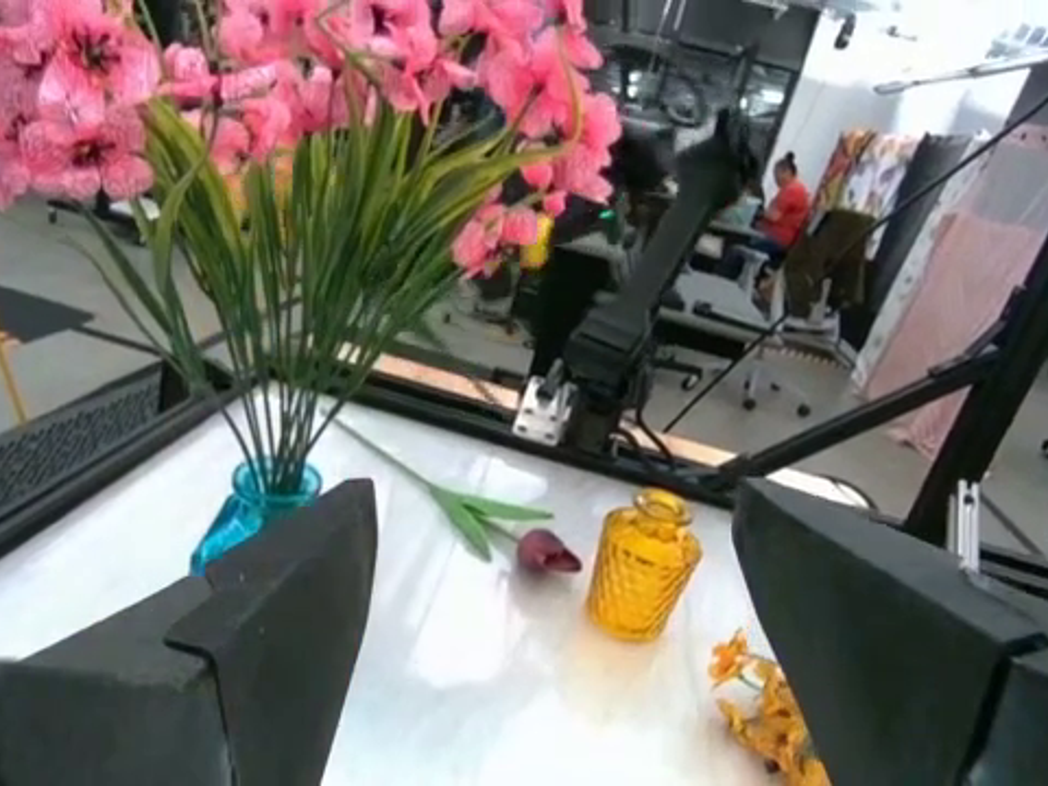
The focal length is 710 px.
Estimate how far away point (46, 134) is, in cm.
21.3
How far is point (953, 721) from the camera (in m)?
0.063
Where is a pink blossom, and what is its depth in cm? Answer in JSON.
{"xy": [84, 160], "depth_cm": 22.3}
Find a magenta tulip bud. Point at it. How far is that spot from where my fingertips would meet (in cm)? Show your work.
Where the fingertips would meet: at (556, 524), depth ≈ 11.0 cm
Magenta tulip bud: at (540, 553), depth ≈ 55.1 cm
Forward = object depth - fingertip depth = 55.1 - 11.0 = 44.1 cm
Right of the fingertips ≈ 2.9 cm
Down from the fingertips ≈ 10.0 cm
Total distance = √(forward² + right² + down²) = √(44.1² + 2.9² + 10.0²) = 45.3 cm
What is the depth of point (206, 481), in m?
0.583
